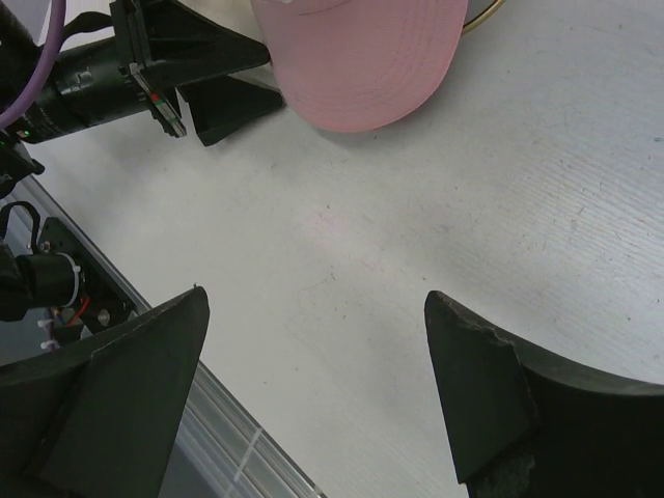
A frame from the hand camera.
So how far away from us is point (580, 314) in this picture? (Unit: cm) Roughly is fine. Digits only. 25
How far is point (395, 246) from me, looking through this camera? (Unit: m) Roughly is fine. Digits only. 0.30
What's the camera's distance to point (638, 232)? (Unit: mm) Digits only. 232
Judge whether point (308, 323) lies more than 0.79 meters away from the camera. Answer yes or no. No.
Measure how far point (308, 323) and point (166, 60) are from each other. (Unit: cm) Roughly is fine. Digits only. 22
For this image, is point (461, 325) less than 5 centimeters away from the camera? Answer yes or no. No.
